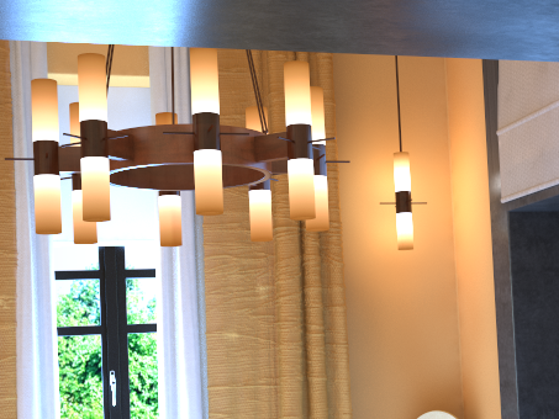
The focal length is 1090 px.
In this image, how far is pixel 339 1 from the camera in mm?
1958

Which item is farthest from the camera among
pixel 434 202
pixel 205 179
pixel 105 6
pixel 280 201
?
pixel 434 202

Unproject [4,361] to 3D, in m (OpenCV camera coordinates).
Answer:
(-1.34, 0.75, 5.44)

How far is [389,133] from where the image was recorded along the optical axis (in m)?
6.22

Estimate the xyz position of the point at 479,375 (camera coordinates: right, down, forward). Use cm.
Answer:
(109, 91, 587)

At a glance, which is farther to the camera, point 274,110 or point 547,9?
point 274,110

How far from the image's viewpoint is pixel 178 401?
5667 mm

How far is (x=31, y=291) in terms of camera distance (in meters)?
5.52

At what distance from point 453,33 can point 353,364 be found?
400 centimetres

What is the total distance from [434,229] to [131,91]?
6.07 ft

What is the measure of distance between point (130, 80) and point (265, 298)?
138 centimetres

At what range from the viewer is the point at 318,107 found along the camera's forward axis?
410 centimetres

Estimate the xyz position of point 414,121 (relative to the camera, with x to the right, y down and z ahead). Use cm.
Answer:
(77, -50, 626)

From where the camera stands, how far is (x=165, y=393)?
5.65 metres

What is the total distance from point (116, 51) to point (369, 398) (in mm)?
2308

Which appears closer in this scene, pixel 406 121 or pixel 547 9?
pixel 547 9

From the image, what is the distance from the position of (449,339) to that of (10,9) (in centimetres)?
453

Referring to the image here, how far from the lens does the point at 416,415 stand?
602cm

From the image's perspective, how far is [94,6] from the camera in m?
1.96

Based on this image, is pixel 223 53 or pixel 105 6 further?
pixel 223 53

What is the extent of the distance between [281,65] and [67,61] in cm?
111

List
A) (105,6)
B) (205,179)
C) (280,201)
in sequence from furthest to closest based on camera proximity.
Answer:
(280,201) → (205,179) → (105,6)

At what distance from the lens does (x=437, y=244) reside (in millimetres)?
6194
